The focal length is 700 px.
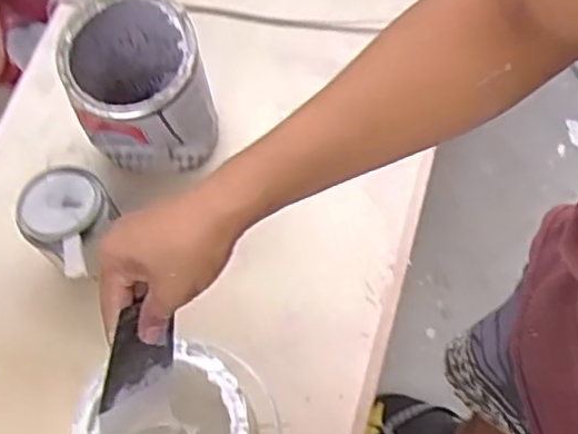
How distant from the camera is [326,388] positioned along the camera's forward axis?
0.869m

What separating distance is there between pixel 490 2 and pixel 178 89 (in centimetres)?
43.4

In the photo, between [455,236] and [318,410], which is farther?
[455,236]

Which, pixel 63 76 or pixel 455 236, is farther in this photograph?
pixel 455 236

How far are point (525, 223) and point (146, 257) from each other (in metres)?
1.213

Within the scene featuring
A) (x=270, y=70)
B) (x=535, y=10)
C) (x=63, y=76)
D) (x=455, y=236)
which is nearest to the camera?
(x=535, y=10)

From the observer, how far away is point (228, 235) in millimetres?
467

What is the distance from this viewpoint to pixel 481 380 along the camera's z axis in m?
0.705

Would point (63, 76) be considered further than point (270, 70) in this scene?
No

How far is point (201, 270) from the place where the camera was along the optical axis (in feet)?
1.547

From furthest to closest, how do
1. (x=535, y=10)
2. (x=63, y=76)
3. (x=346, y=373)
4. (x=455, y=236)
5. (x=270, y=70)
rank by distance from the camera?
(x=455, y=236) → (x=270, y=70) → (x=346, y=373) → (x=63, y=76) → (x=535, y=10)

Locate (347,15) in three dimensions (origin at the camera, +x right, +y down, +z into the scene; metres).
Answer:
(0.087, -0.300, 1.045)

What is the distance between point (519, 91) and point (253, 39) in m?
0.642

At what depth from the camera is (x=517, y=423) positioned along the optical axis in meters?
0.672

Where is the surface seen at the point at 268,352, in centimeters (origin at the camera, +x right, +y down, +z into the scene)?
(-2.6, 17.0, 89.1)

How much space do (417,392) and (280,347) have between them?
20.88 inches

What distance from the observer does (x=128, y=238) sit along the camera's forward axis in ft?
1.554

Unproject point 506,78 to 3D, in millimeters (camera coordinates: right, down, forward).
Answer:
(137, -87, 442)

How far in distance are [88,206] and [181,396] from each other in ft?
0.771

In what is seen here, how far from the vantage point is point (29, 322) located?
925 mm

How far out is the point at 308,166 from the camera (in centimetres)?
46.1

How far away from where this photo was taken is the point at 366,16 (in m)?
1.044

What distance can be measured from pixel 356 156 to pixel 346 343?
468 mm
